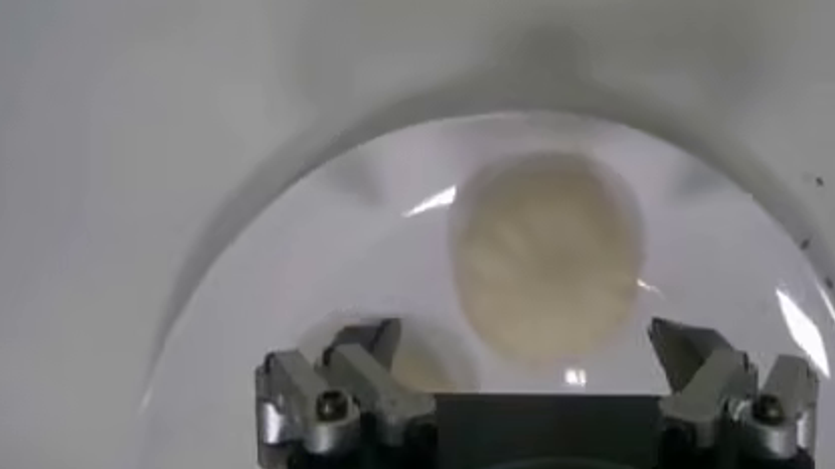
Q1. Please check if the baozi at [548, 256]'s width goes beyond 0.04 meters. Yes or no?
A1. Yes

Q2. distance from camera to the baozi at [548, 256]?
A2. 29.7 centimeters

